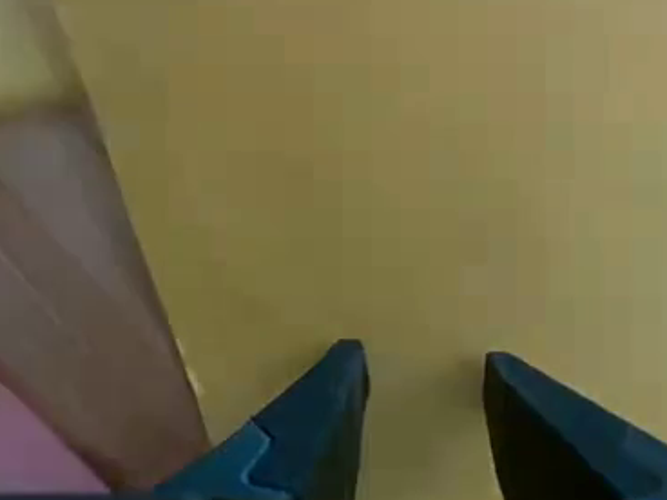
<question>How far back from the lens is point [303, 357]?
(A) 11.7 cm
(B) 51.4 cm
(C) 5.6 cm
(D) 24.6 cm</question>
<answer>A</answer>
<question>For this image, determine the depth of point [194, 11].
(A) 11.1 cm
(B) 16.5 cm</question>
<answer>A</answer>
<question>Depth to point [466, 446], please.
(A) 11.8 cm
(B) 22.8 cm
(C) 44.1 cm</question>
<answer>A</answer>
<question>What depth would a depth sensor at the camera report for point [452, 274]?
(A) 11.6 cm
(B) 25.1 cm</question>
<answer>A</answer>
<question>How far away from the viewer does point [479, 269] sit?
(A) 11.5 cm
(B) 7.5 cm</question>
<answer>A</answer>
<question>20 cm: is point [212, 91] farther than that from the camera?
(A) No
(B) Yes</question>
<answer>A</answer>
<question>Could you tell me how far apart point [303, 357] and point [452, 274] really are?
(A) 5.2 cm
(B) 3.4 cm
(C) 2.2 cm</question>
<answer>B</answer>
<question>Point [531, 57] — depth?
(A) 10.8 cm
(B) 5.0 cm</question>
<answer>A</answer>
